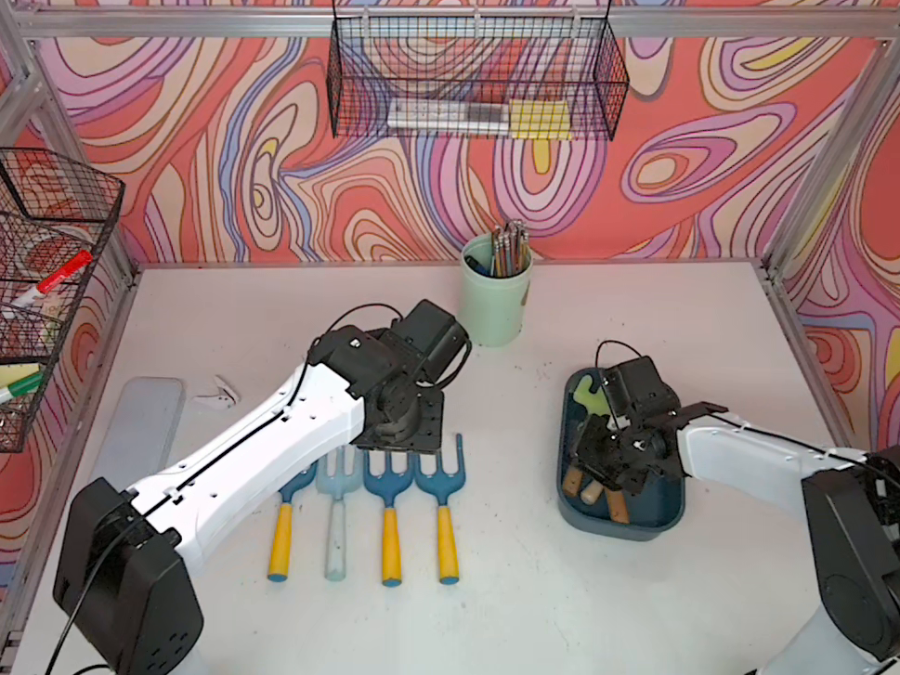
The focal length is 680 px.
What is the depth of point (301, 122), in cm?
104.5
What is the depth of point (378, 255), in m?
1.258
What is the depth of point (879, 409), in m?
1.001
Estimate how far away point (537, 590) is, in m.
0.872
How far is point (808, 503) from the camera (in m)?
0.503
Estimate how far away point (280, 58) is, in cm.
97.7
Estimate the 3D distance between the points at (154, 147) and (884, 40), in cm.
107.2
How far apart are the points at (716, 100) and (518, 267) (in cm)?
39.5
